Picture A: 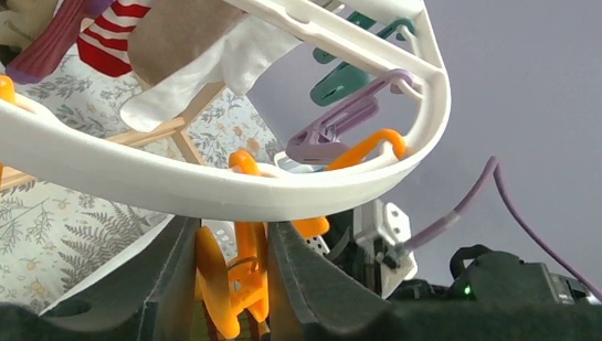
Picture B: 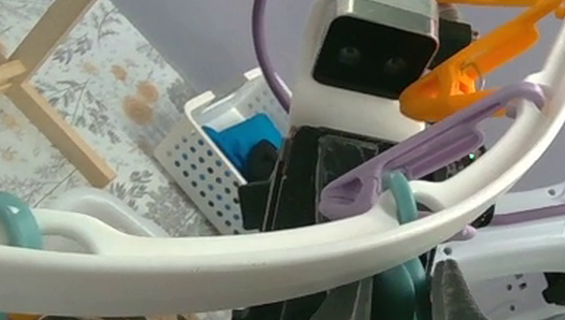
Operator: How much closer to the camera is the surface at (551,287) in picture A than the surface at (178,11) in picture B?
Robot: 20.8 in
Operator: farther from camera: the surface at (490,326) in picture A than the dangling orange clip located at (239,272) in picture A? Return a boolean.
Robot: False
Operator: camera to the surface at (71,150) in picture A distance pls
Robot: Around 3.7 in
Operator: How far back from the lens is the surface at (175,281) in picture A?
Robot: Around 3.5 in
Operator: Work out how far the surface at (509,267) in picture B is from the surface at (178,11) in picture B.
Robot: Around 25.7 in
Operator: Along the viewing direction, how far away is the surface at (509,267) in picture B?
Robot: Around 16.4 in
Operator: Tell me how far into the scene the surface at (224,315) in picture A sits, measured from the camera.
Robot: Around 5.3 in
